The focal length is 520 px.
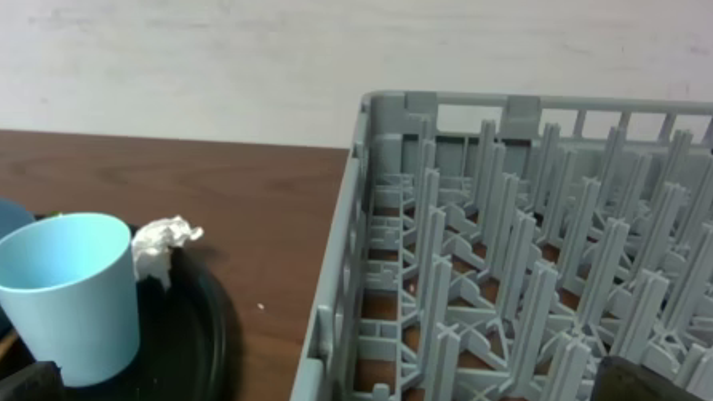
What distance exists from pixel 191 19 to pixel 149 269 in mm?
339

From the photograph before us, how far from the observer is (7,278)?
27.1cm

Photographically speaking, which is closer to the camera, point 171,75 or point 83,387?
point 83,387

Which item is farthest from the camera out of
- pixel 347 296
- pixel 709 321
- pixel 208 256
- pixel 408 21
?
pixel 408 21

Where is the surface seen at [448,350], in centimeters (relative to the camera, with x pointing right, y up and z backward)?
(3.9, -6.4, -22.2)

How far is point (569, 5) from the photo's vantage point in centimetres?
53.6

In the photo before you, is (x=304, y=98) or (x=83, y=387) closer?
(x=83, y=387)

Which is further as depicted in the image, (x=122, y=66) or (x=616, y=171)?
(x=122, y=66)

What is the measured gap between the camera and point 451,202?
481 mm

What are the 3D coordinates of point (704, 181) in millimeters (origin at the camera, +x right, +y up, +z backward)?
(265, 14, -409)

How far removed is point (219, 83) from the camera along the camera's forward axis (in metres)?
0.609

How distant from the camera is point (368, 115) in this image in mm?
448

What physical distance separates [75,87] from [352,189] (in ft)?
1.581

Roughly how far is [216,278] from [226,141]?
0.927 feet

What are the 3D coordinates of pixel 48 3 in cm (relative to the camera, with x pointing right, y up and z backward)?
(-35.7, 22.8, -58.4)

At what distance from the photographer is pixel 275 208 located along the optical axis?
1.643 feet

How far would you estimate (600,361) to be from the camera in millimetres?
316

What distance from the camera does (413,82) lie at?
1.920 ft

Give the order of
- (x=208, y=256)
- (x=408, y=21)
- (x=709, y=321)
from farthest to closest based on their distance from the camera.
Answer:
(x=408, y=21), (x=208, y=256), (x=709, y=321)

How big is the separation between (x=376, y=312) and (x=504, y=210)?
4.64 inches

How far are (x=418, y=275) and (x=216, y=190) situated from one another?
241 millimetres

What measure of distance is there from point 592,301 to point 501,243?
0.251 ft

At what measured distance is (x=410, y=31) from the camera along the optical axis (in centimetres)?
56.1
